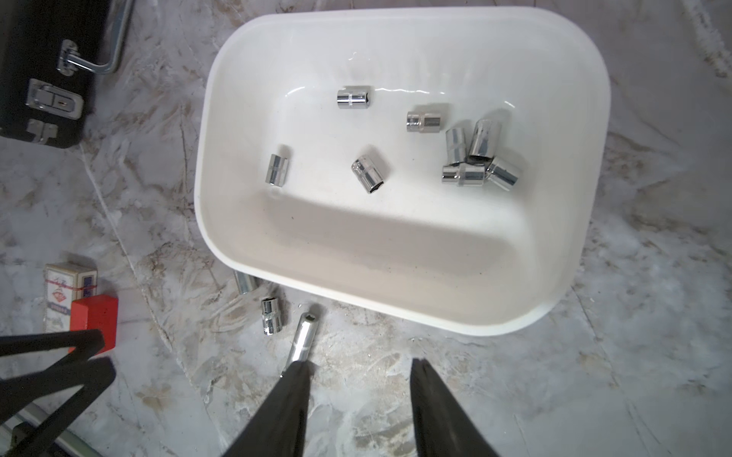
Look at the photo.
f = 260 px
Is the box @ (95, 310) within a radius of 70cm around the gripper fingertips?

yes

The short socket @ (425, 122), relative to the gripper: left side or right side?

right

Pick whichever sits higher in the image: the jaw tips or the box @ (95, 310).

the box @ (95, 310)

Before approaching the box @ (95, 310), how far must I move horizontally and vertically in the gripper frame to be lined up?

30.4cm left, then 12.2cm down

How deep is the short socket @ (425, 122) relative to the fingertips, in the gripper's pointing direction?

15.6cm

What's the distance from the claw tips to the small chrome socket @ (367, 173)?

14.5cm

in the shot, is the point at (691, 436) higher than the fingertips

no

